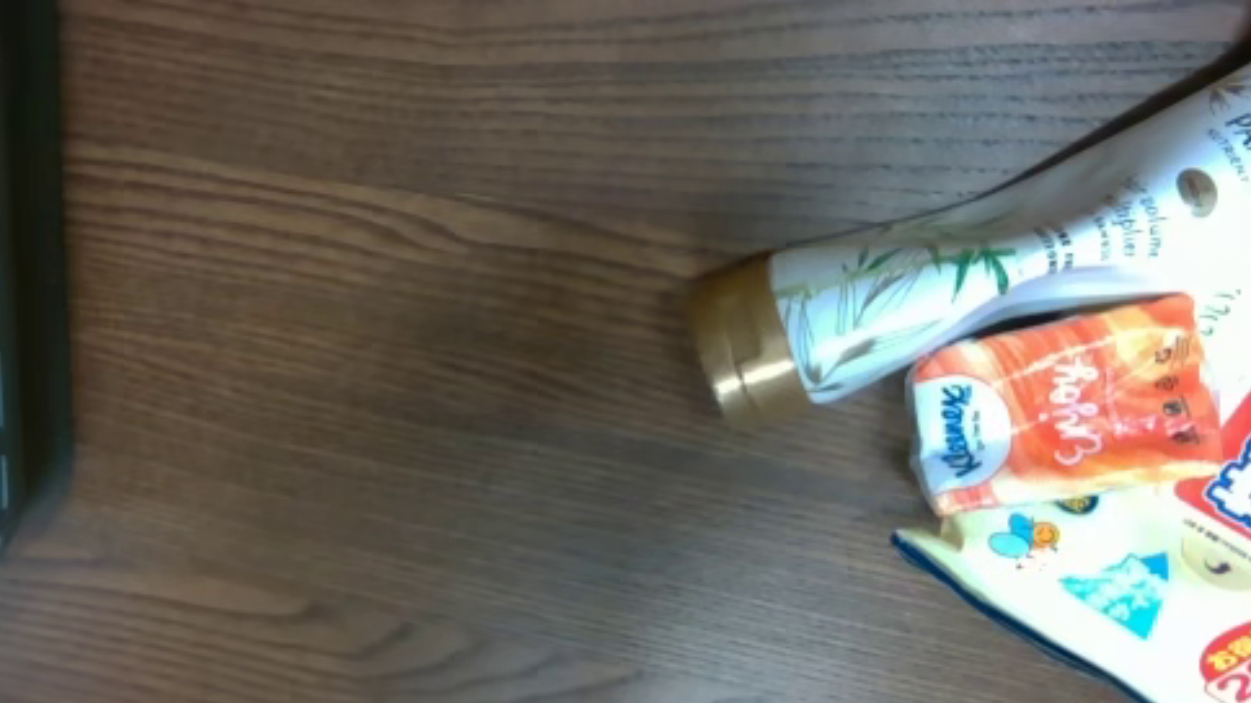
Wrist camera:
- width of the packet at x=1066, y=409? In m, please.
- About 0.05 m across.
